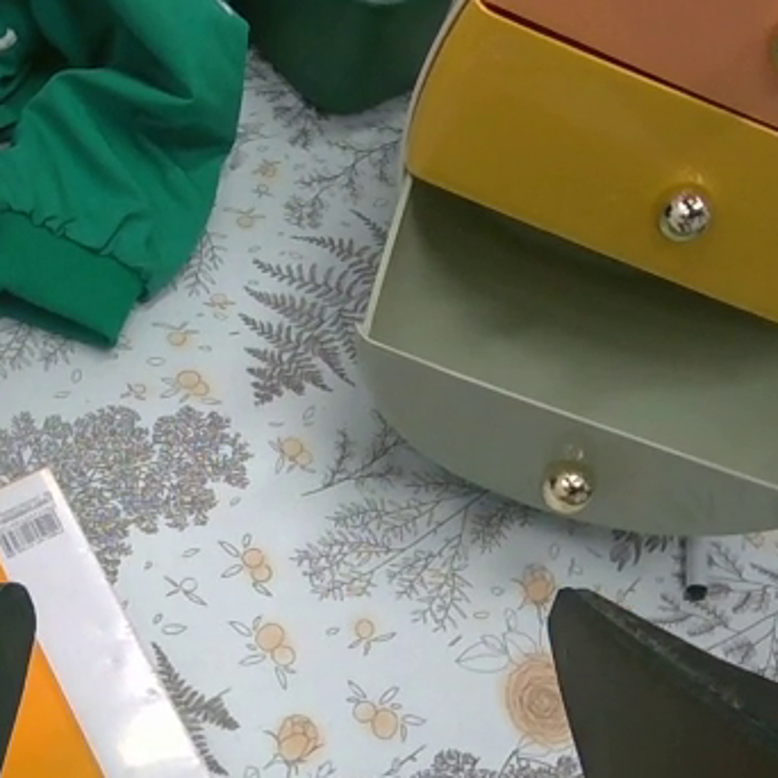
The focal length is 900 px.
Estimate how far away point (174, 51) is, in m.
0.414
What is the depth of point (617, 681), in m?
0.121
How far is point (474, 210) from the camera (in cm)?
44.9
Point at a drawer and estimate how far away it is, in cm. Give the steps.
Position in the image: (531, 126)
Opposite edges: (659, 275), (728, 111)
Span in the image = √((728 - 659)² + (275 - 111)²) = 178 px
True span ≈ 7.5 cm
Distance from the camera = focal length · true span / span in the image = 900 · 7.5 / 178 = 37.9 cm
